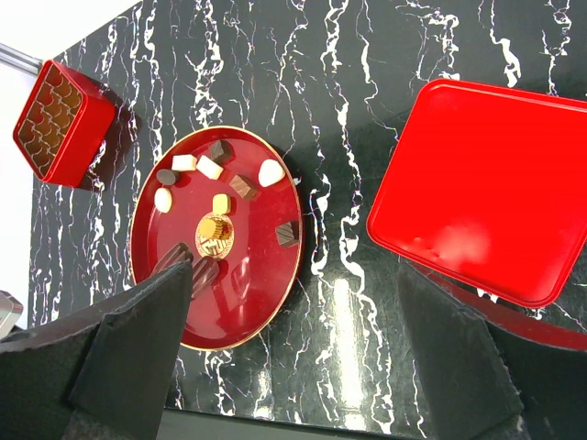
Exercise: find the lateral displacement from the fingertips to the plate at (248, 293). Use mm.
Left 61 mm

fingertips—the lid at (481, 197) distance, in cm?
27.4 cm

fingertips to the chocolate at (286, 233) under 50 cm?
Yes

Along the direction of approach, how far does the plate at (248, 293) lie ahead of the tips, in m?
0.150 m

